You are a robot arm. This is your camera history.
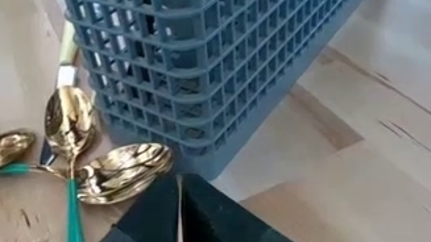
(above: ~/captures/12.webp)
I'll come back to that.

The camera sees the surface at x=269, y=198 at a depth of 23.3 centimetres.
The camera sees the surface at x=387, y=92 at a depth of 28.9 centimetres.
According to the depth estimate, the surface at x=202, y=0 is 17.3 centimetres from the camera.
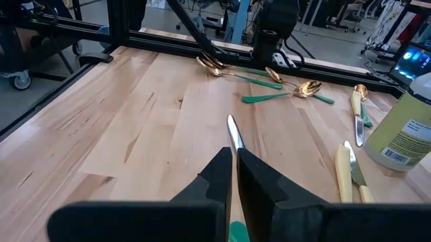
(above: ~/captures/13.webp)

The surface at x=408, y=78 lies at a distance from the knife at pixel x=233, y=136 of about 356.8 centimetres.
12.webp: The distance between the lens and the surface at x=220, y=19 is 19.2 centimetres.
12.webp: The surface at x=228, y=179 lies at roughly 24.4 centimetres from the camera.
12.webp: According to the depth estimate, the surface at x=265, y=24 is 23.0 centimetres from the camera.
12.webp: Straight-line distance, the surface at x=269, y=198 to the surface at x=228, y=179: 2.5 centimetres.
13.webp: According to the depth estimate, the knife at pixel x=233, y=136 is 32.4 centimetres from the camera.
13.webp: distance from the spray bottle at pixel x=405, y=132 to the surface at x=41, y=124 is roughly 48.4 centimetres
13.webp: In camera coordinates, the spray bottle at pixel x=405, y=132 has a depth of 29.7 centimetres.
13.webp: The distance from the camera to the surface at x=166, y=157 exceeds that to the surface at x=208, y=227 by 23.6 centimetres.
